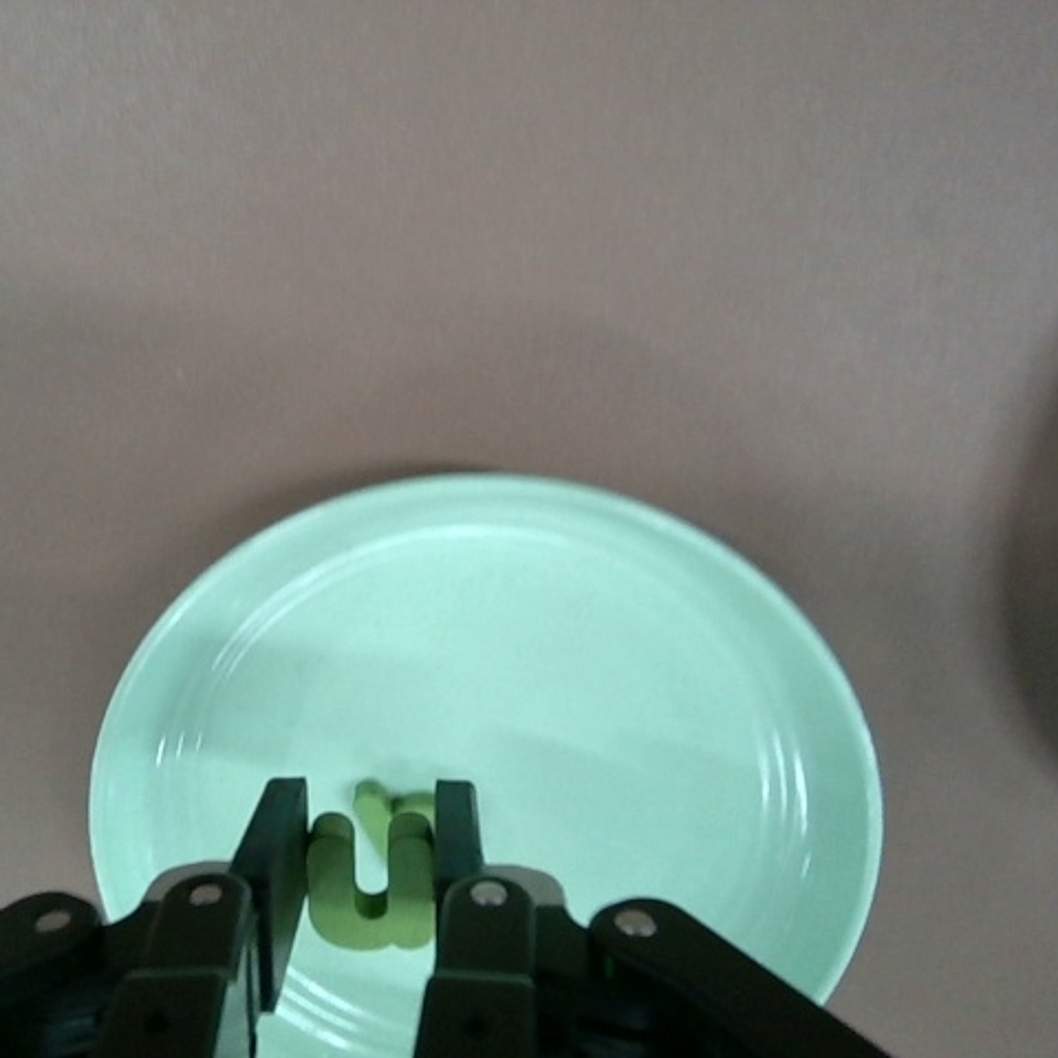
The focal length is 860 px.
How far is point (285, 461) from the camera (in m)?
0.215
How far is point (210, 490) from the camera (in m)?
0.218
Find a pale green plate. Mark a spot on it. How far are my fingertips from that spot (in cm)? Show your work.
Where the fingertips would meet: pixel (367, 861), depth ≈ 16.4 cm
Pale green plate: pixel (538, 640), depth ≈ 21.9 cm
Forward = object depth - fingertip depth = 21.9 - 16.4 = 5.5 cm
Right of the fingertips ≈ 4.0 cm
Down from the fingertips ≈ -3.6 cm
Distance = sqrt(forward^2 + right^2 + down^2) = sqrt(5.5^2 + 4.0^2 + (-3.6)^2) = 7.7 cm
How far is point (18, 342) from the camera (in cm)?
21.1
